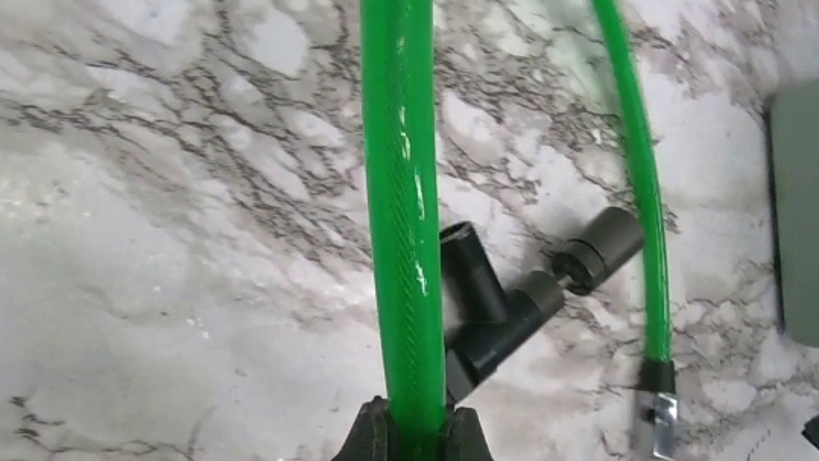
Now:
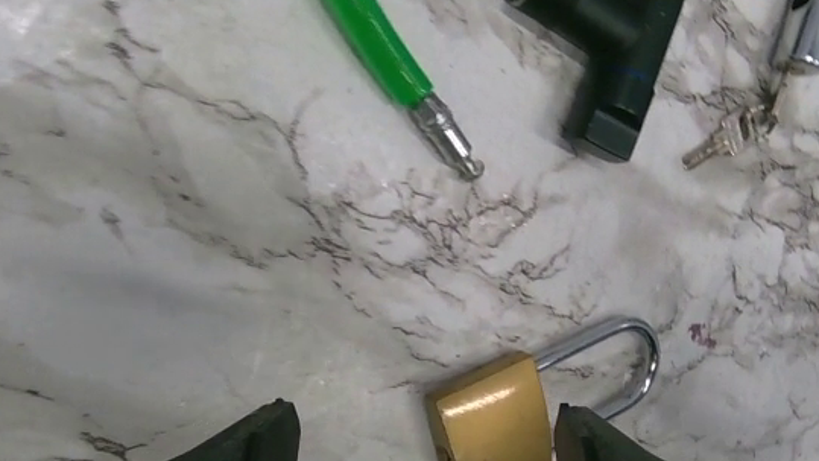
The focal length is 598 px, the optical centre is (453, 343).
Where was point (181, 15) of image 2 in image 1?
[82, 389]
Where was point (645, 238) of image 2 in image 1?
[518, 435]
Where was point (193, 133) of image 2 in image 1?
out of view
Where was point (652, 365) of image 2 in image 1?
out of view
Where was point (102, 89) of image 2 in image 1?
out of view
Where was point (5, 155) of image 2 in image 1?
out of view
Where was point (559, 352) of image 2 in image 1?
out of view
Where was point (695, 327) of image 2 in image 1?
out of view
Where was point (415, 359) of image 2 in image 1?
out of view
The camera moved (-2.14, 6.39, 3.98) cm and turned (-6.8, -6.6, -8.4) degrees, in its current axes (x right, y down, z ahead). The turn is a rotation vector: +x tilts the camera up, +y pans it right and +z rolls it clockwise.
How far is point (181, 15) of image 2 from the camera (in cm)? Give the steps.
Same point in image 1: (82, 389)
Lens distortion: small
Corrected for the turn = (82, 389) rotated by (6.8, 6.6, 8.4) degrees = (173, 271)
Parallax in y = 271 - 15 = 256 px
Pixels from centre = 271 - 343 = -72 px
Depth = (focal length × move down - pixels from centre × move ahead) / parallax = (598 × 6.39 - (-72) × 3.98) / 256 = (3821.22 - (-286.56)) / 256 = 4107.78 / 256 = 16.0 cm
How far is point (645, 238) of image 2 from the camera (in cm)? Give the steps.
Same point in image 1: (518, 435)
Lens distortion: small
Corrected for the turn = (518, 435) rotated by (6.8, 6.6, 8.4) degrees = (578, 378)
Parallax in y = 378 - 238 = 140 px
Pixels from centre = 378 - 343 = 35 px
Depth = (focal length × move down - pixels from centre × move ahead) / parallax = (598 × 6.39 - 35 × 3.98) / 140 = (3821.22 - 139.3) / 140 = 3681.92 / 140 = 26.3 cm
